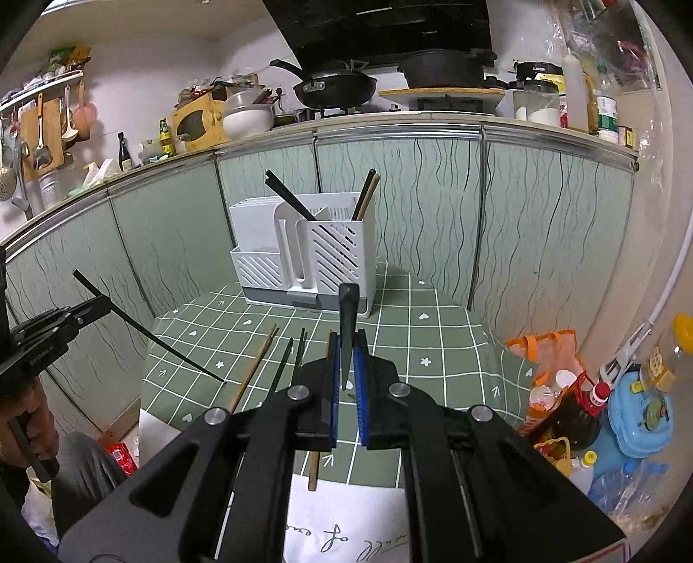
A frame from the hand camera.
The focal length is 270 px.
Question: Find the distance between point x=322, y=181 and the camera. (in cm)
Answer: About 73cm from the camera.

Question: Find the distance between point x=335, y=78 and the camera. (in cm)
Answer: Looks like 73cm.

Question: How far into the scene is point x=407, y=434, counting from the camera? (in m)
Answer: 0.07m.

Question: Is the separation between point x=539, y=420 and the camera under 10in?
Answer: Nope.

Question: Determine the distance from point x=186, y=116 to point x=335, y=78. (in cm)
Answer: approx 85cm

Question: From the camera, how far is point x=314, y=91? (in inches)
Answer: Roughly 30in from the viewpoint.

